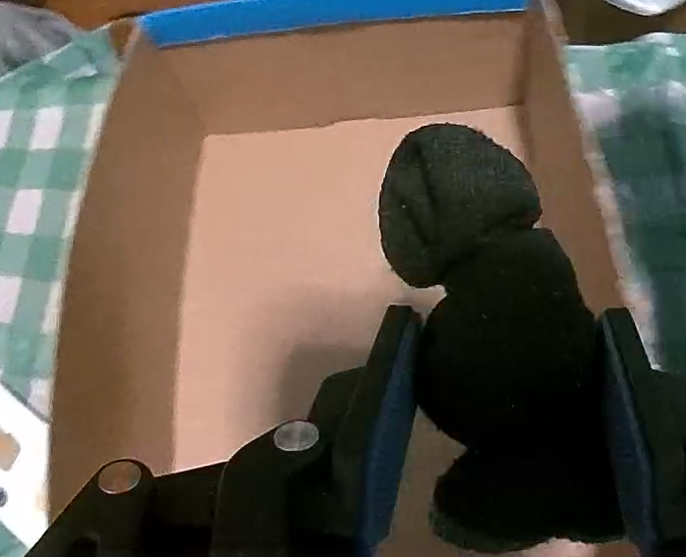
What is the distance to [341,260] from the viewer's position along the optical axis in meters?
0.348

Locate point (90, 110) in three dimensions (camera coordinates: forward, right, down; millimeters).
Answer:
(438, -206, -120)

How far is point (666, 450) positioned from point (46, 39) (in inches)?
36.90

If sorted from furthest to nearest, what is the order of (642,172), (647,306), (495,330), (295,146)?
(295,146)
(642,172)
(647,306)
(495,330)

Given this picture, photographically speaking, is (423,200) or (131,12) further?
(131,12)

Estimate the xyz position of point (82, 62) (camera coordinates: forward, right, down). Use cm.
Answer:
(52.6, -26.6, -19.1)

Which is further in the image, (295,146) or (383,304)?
(295,146)

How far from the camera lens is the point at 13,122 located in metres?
0.449

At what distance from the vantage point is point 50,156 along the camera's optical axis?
1.419 feet

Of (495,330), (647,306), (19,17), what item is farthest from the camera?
(19,17)

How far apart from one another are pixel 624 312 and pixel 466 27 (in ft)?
0.795

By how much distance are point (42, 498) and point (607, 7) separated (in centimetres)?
67.9

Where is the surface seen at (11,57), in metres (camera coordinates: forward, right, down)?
(0.729, -0.494, -0.275)

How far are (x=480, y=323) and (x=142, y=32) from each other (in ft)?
0.931

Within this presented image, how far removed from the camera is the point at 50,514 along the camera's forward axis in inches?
8.24

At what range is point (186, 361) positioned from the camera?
0.343 metres

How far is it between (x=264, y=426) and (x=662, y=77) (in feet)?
1.064

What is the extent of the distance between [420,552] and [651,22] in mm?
583

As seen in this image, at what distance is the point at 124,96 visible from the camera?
0.975 ft

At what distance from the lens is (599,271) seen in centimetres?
22.4

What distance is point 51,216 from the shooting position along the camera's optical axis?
414mm

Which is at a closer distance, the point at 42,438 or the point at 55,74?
the point at 42,438

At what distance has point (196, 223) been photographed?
0.379 metres
